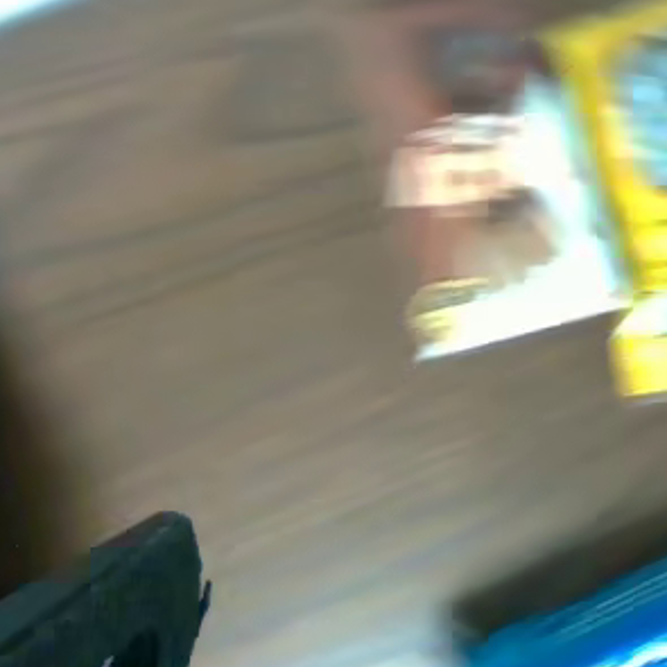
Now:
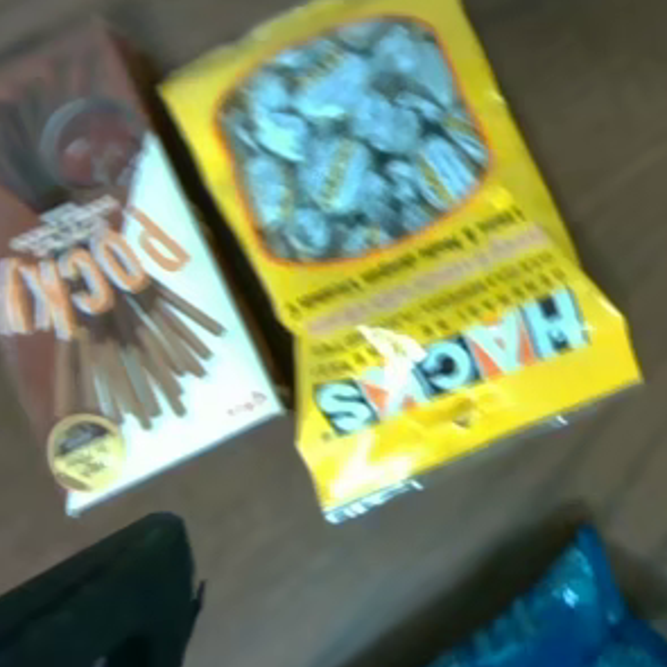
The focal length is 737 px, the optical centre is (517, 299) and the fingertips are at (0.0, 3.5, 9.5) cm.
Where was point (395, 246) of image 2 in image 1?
out of view
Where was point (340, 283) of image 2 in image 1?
out of view
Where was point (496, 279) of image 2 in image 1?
out of view
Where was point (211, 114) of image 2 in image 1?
[594, 64]
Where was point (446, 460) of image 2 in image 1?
out of view
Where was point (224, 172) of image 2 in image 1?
[602, 110]
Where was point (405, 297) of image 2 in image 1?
out of view
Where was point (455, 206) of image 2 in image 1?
out of view
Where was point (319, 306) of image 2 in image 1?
[662, 229]
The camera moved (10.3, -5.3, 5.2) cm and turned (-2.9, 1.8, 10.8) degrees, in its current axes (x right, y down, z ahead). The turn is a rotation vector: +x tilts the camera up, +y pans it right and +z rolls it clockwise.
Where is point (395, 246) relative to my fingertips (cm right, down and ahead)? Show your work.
In image 1: out of view, so can't triangulate
Depth: about 23.6 cm
Right of the camera = (x - centre x) * depth / focal length = (395 - 517) * 23.6 / 737 = -3.9 cm
Down from the camera = (y - centre y) * depth / focal length = (246 - 299) * 23.6 / 737 = -1.7 cm
Offset = (right, down, depth) - fingertips = (-3.9, -1.7, 23.6) - (0.0, 3.5, 9.5) = (-3.9, -5.2, 14.1) cm
Would closing now pinch that exact spot? no
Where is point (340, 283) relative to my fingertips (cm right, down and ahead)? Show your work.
In image 1: out of view, so can't triangulate
Depth: about 23.5 cm
Right of the camera = (x - centre x) * depth / focal length = (340 - 517) * 23.5 / 737 = -5.6 cm
Down from the camera = (y - centre y) * depth / focal length = (283 - 299) * 23.5 / 737 = -0.5 cm
Offset = (right, down, depth) - fingertips = (-5.6, -0.5, 23.5) - (0.0, 3.5, 9.5) = (-5.6, -4.0, 14.0) cm
Would closing now pinch that exact spot? no
